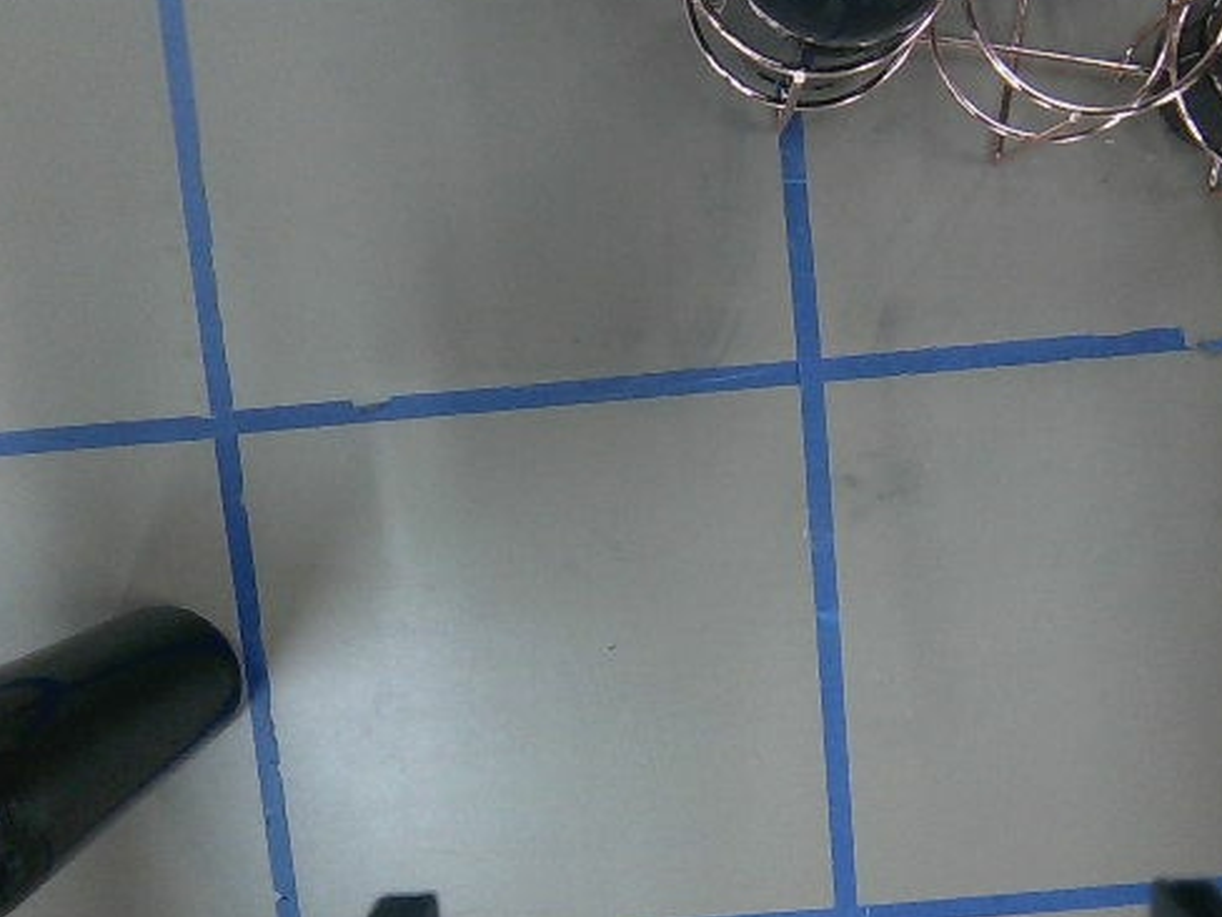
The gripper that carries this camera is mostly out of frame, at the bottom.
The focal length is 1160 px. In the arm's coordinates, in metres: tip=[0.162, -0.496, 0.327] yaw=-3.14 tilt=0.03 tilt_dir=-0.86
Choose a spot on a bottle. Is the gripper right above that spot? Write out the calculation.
Bottle: pixel (21, 757)
Going straight down, the gripper lands at: (747, 566)
Offset right in the image ~ -0.223 m
Offset up in the image ~ -0.035 m
Image right, in the arm's axes = (cos(yaw), sin(yaw)) = (cos(-3.14), sin(-3.14)) = (-1.000, -0.002)
Image up, in the arm's axes = (-sin(yaw), cos(yaw)) = (0.002, -1.000)
Move = offset right * image right + offset up * image up = -0.223 * (-1.000, -0.002) + (-0.035) * (0.002, -1.000) = (0.223, 0.035) m
Target = tip + move = (0.162, -0.496) + (0.223, 0.035) = (0.385, -0.461) m
Length of the move = sqrt(0.223**2 + 0.035**2) = 0.226 m
Lined up (within 0.02 m)? 0.226 >= 0.02, so no
